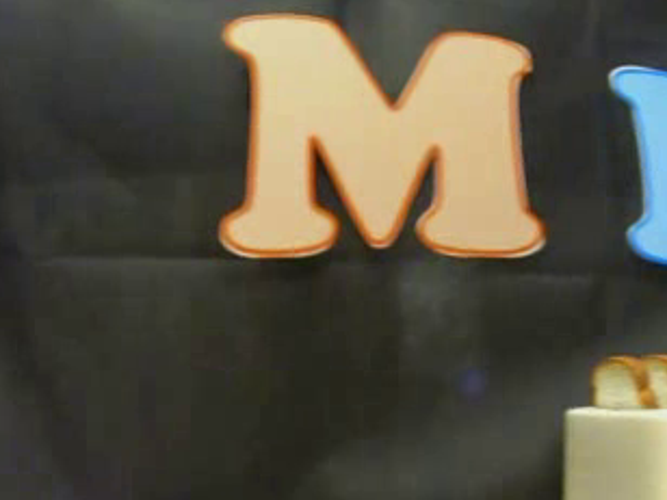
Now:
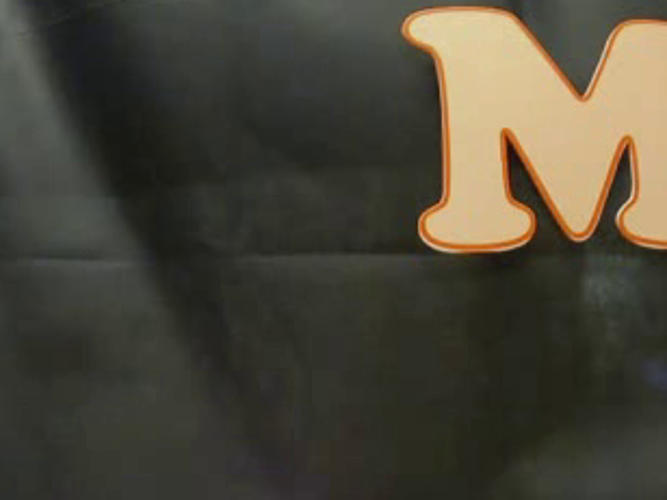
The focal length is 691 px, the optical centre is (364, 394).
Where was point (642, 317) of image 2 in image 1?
[442, 322]
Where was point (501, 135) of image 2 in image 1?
[308, 141]
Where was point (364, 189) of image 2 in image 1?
[172, 192]
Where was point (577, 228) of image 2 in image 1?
[377, 235]
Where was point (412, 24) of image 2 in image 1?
[234, 30]
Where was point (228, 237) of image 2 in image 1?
[33, 237]
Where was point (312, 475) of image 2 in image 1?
[113, 478]
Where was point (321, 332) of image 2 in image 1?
[120, 334]
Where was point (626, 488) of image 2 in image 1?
[423, 488]
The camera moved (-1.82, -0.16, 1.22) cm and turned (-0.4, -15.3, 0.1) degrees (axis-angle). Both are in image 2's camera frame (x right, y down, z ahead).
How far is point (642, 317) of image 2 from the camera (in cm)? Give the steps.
In image 1: (442, 322)
Lens distortion: too large to triangulate
Estimated depth ≈ 67.4 cm
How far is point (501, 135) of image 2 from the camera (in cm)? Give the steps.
In image 1: (308, 141)
Lens distortion: too large to triangulate
Estimated depth ≈ 66.3 cm
